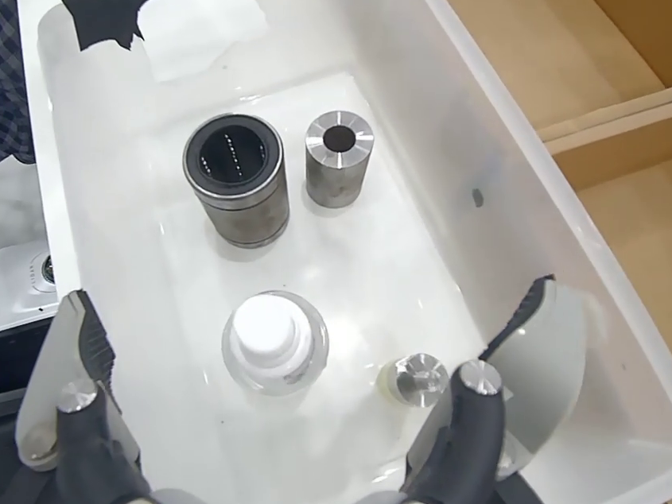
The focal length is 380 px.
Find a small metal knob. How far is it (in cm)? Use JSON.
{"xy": [420, 377], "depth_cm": 17.4}
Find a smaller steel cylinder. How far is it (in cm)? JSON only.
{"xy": [339, 158], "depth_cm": 20.8}
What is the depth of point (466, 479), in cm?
6.8
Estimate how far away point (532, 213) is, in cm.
15.9
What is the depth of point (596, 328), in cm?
14.5
